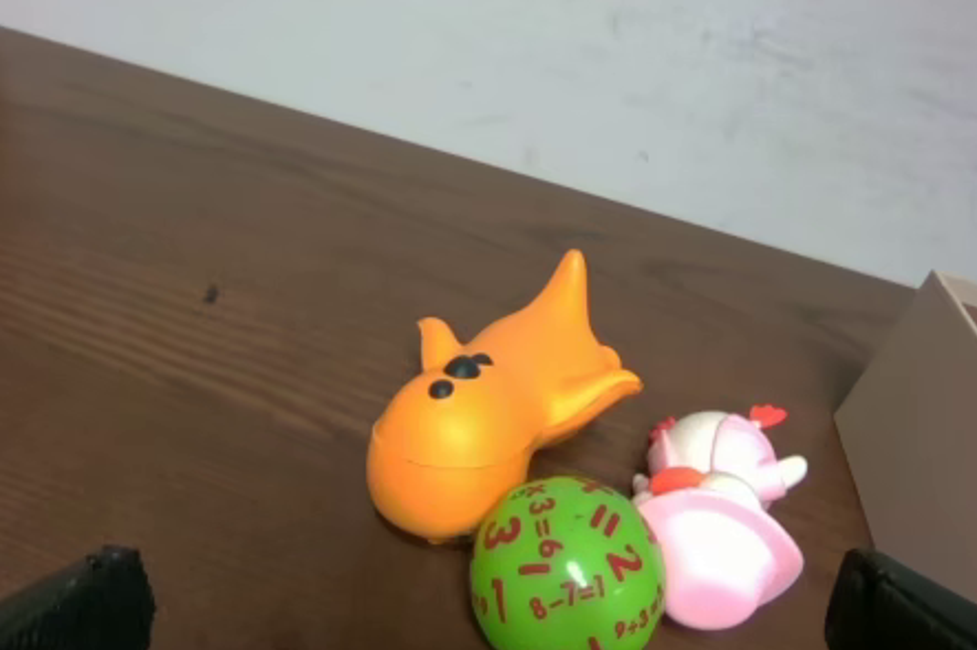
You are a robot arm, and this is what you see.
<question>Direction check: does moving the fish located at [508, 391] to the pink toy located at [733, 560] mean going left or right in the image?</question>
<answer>Right.</answer>
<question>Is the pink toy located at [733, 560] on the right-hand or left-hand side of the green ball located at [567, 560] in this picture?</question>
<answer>Right.</answer>
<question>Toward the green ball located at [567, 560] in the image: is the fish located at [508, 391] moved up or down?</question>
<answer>Down.</answer>
